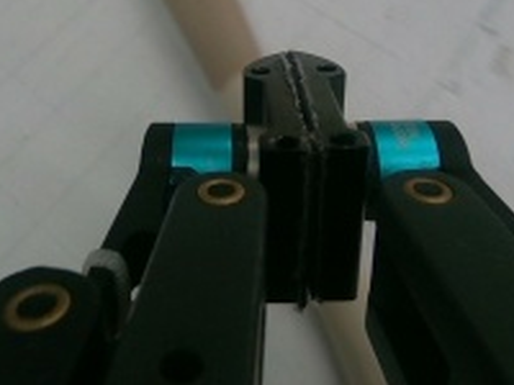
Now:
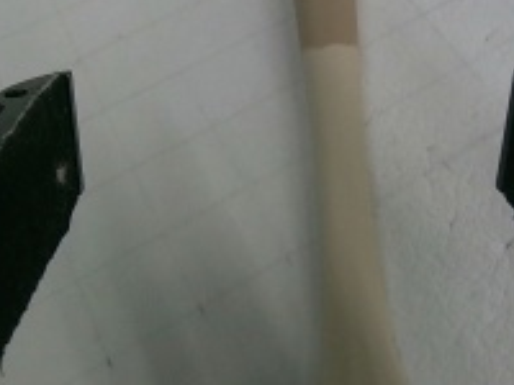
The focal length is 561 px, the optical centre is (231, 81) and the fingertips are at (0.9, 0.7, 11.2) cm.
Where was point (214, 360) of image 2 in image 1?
out of view
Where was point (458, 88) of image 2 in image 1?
[380, 71]
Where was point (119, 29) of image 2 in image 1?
[22, 129]
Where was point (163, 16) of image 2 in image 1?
[65, 100]
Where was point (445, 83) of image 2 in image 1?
[367, 70]
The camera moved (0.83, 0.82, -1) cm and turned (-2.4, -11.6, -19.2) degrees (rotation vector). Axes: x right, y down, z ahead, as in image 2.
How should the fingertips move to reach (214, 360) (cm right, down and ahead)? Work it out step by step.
Same point in image 1: out of view, so can't triangulate
Depth ≈ 12.6 cm
Right of the camera = (x − centre x) × depth / focal length = (214 − 231) × 12.6 / 561 = -0.4 cm
Down from the camera = (y − centre y) × depth / focal length = (360 − 81) × 12.6 / 561 = 6.3 cm
From the fingertips = (right, down, depth) − fingertips = (-0.4, 6.3, 12.6) − (0.9, 0.7, 11.2) = (-1.3, 5.6, 1.4) cm
Between the fingers? no
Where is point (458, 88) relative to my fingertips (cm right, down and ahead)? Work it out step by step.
Same point in image 1: (380, 71)
Lens distortion: small
Without the rotation = (380, 71) rotated by (2.4, 11.6, 19.2) degrees = (507, 120)
Disparity in x = 507 − 458 = 49 px
Pixels from centre = 507 − 231 = 276 px
Depth = (focal length × move right − pixels from centre × move ahead) / disparity = (561 × 0.83 − 276 × (-1)) / 49 = (465.63 − (-276)) / 49 = 741.63 / 49 = 15.1 cm
Right of the camera = (x − centre x) × depth / focal length = (458 − 231) × 15.1 / 561 = 6.1 cm
Down from the camera = (y − centre y) × depth / focal length = (88 − 81) × 15.1 / 561 = 0.2 cm
From the fingertips = (right, down, depth) − fingertips = (6.1, 0.2, 15.1) − (0.9, 0.7, 11.2) = (5.2, -0.5, 3.9) cm
Between the fingers? no
